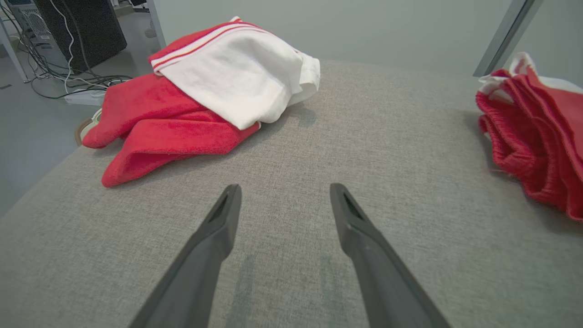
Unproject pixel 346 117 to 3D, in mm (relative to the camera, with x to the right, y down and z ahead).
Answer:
(59, -45, 239)

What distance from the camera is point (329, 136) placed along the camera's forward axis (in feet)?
0.707

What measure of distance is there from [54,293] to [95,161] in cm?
11.7

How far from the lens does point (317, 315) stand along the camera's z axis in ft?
0.392

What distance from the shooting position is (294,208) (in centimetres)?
16.2

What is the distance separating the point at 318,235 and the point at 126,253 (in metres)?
0.125

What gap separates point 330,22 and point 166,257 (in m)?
0.646

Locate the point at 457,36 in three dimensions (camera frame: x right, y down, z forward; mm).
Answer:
(424, -314, 552)

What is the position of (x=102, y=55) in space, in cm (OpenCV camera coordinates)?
(-108.2, -60.1, 124.7)

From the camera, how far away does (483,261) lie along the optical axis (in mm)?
135

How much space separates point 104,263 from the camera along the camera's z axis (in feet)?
0.460

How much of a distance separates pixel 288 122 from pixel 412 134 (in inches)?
4.81

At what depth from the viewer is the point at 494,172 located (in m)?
0.181

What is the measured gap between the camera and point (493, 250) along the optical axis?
139mm

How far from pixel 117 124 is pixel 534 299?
0.323m

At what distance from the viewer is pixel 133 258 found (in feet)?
0.466

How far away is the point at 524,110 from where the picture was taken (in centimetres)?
16.5

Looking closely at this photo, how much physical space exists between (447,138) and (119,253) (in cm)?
28.2

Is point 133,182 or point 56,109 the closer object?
point 133,182

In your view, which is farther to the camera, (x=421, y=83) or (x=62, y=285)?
(x=421, y=83)

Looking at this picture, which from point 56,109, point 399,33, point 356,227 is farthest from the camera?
point 56,109

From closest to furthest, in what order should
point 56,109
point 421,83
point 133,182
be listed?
point 133,182 → point 421,83 → point 56,109

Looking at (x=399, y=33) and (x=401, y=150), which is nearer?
(x=401, y=150)
